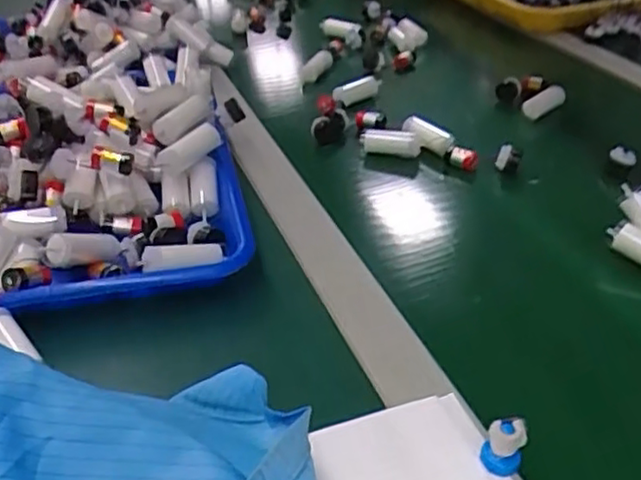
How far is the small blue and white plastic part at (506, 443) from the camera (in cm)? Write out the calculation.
Endpoints: (504, 418), (504, 477)
Physical size ≈ 2.8 cm
Apparent size = 477 − 418 = 59 px
Focal length ≈ 680 px
Distance from the camera = focal length × physical size ÷ apparent size = 680 × 2.8 ÷ 59 = 32.3 cm
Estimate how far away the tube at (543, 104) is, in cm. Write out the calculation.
Endpoints: (524, 114), (564, 90)
Physical size ≈ 4.8 cm
Apparent size = √((564 − 524)² + (114 − 90)²) = 47 px
Distance from the camera = focal length × physical size ÷ apparent size = 680 × 4.8 ÷ 47 = 69.4 cm
